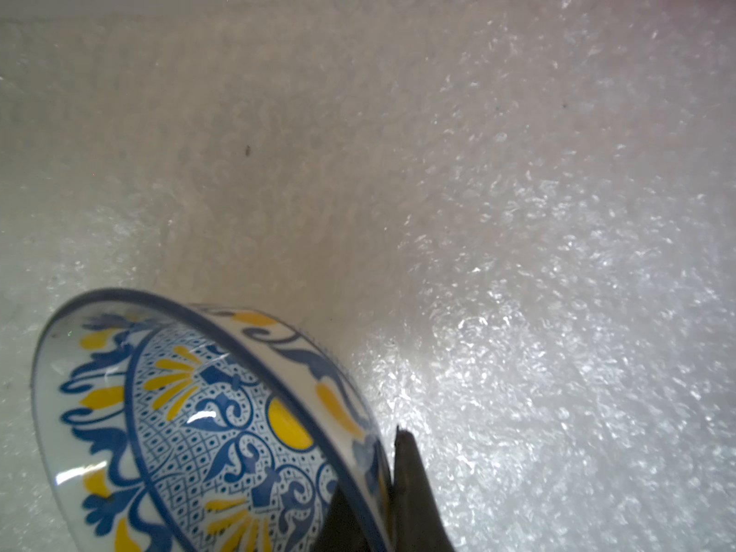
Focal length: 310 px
Determine the distance from point (470, 204) to point (266, 494).
(A) 21.5 centimeters
(B) 13.0 centimeters
(C) 35.8 centimeters
=> B
Tell me the distance from the viewpoint to point (99, 457).
(A) 20.2 centimeters
(B) 11.0 centimeters
(C) 5.9 centimeters
=> B
Hey, which is nearer the camera, point (440, 453) or point (184, 81)?
(A) point (184, 81)
(B) point (440, 453)
=> A
